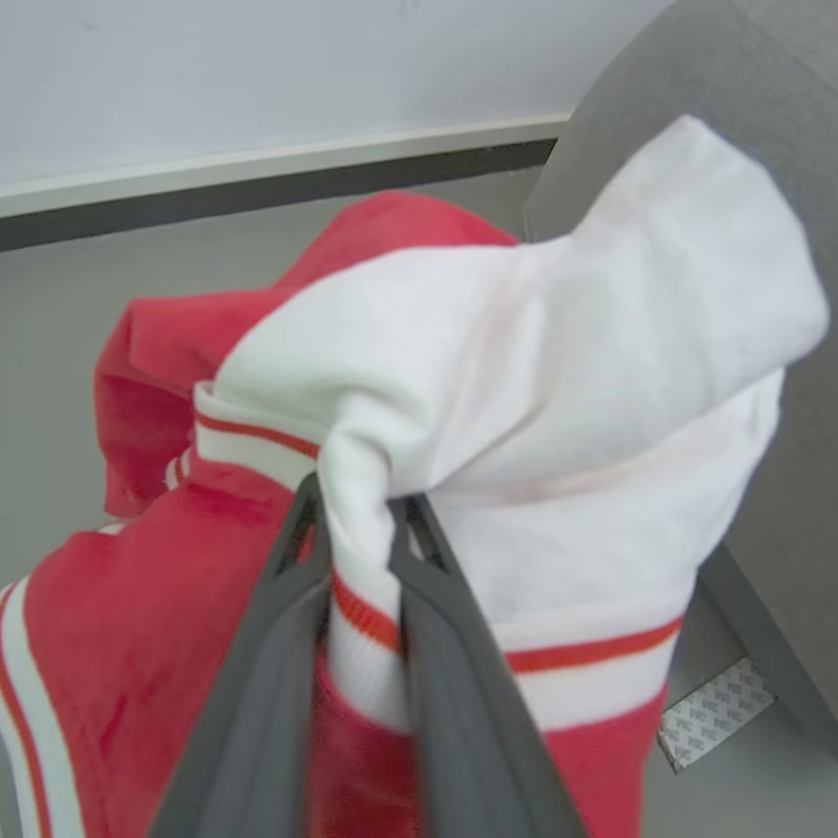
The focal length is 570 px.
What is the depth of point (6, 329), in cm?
51.3
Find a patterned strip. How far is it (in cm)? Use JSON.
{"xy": [715, 710], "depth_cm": 45.9}
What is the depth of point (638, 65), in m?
0.39
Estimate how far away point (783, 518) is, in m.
0.36
